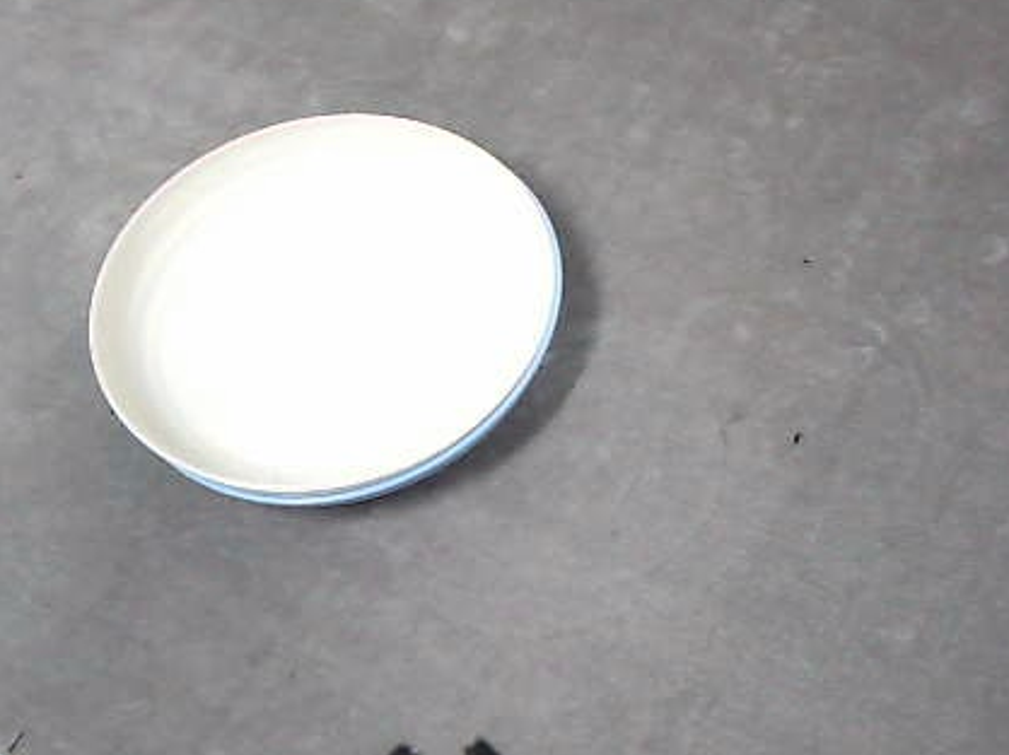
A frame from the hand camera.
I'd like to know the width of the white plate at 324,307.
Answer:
roughly 19.6 cm
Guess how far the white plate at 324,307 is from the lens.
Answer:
roughly 49.2 cm
